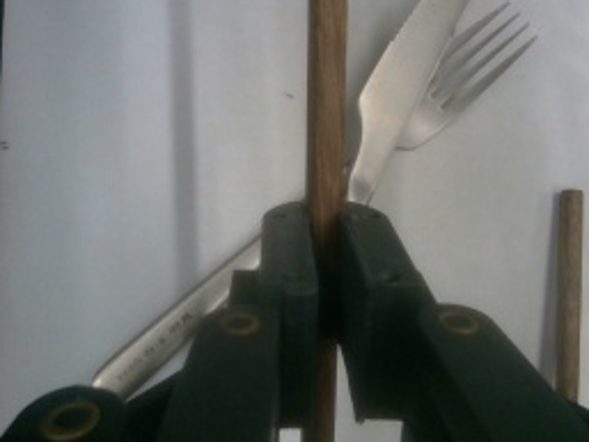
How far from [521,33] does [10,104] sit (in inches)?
7.78

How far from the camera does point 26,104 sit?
0.16 meters

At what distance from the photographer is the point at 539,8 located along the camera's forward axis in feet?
0.69

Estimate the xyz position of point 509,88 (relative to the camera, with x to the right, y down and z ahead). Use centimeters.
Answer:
(8.7, -5.4, 20.3)

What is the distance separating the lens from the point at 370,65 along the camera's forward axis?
0.19 meters

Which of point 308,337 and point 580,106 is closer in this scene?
point 308,337

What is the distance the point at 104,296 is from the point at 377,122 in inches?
4.33

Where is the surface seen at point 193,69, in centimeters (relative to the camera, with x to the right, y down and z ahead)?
(-3.6, -5.4, 17.5)

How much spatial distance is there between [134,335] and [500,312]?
0.13 m

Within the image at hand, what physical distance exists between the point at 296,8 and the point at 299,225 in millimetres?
126

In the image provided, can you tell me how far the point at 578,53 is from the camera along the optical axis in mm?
212

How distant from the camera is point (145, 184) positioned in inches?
6.57

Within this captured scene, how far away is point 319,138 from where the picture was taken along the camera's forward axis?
0.09 metres

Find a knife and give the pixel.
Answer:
(415, 60)

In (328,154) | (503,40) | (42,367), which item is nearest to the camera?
(328,154)

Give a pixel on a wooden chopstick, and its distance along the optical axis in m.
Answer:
[324,72], 0.087 m

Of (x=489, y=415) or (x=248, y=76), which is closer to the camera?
(x=489, y=415)

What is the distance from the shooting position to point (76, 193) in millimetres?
162

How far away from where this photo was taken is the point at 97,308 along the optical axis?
15.9 cm
